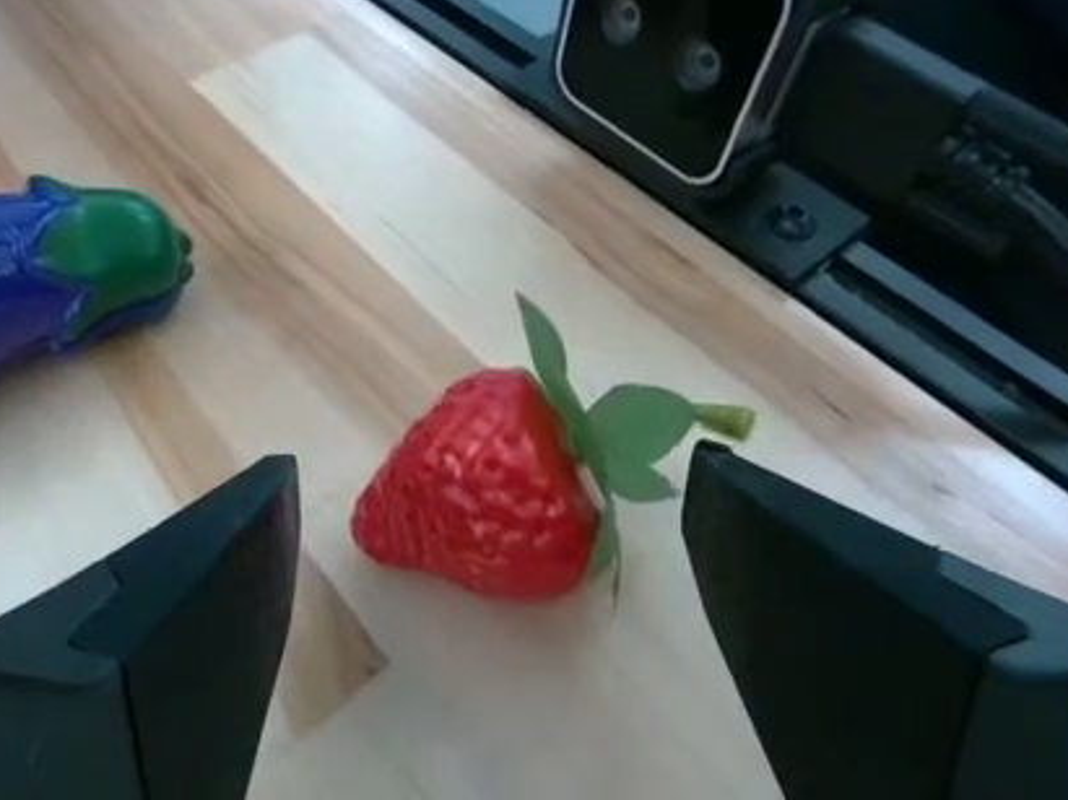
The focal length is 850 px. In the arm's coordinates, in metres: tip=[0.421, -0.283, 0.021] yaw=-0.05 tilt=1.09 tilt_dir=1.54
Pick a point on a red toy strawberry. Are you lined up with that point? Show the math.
Red toy strawberry: at (479, 515)
Where the gripper would land if lowered straight down: (485, 511)
Gap right in the image ≈ 0.000 m
Gap up in the image ≈ 0.000 m
Image right, in the arm's axes = (cos(yaw), sin(yaw)) = (cos(-0.05), sin(-0.05)) = (0.999, -0.050)
Image up, in the arm's axes = (-sin(yaw), cos(yaw)) = (0.050, 0.999)
Move = gap right × image right + gap up × image up = 0.000 × (0.999, -0.050) + 0.000 × (0.050, 0.999) = (0.000, 0.000) m
Target = tip + move = (0.421, -0.283) + (0.000, 0.000) = (0.421, -0.283) m
Length of the move = √(0.000² + 0.000²) = 0.000 m
Lined up (within 0.02 m)? 0.000 < 0.02, so yes
